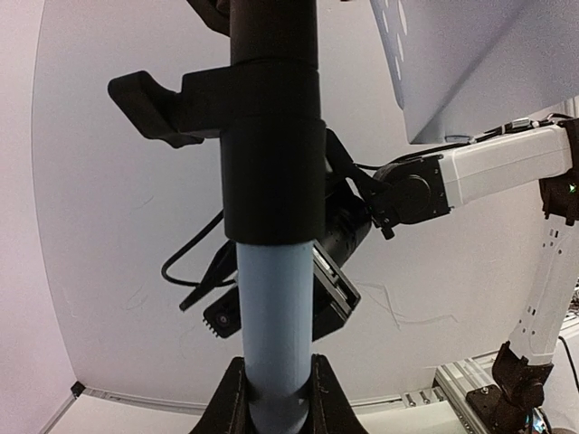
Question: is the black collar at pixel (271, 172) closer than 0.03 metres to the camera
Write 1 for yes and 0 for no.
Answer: 0

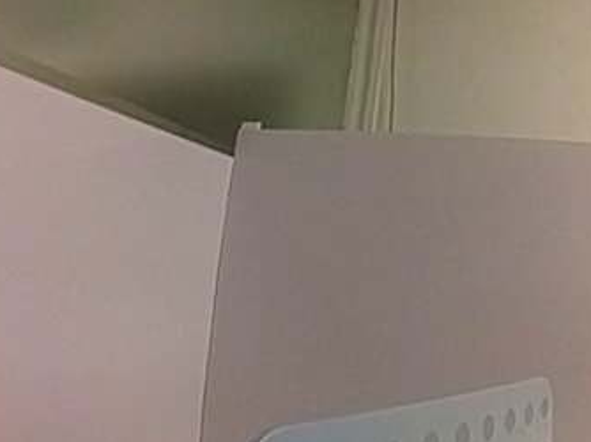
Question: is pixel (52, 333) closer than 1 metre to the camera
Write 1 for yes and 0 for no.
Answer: 1

